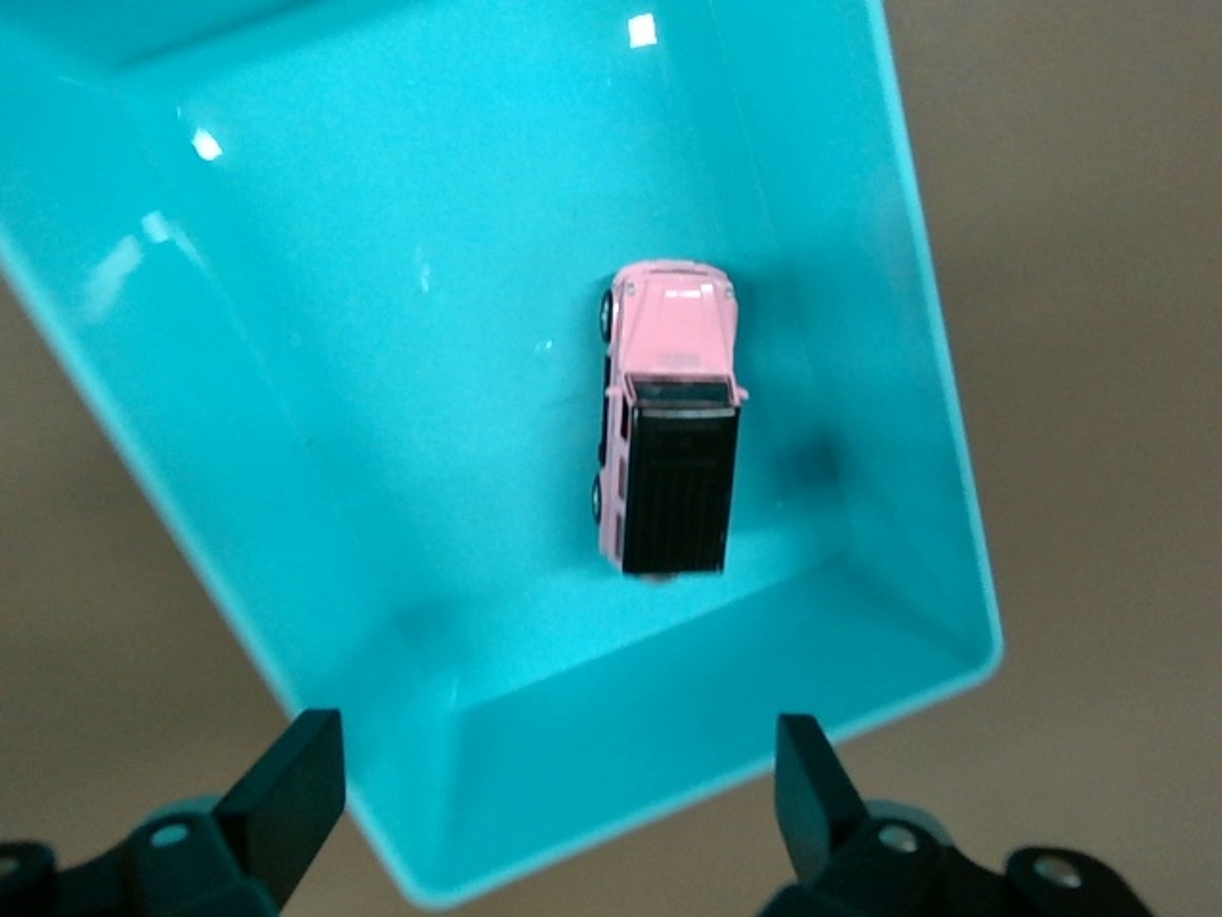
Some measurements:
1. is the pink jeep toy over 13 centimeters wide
no
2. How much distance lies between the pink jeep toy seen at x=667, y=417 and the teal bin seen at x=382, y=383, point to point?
12.0 centimeters
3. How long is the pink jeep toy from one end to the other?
12.6 centimeters
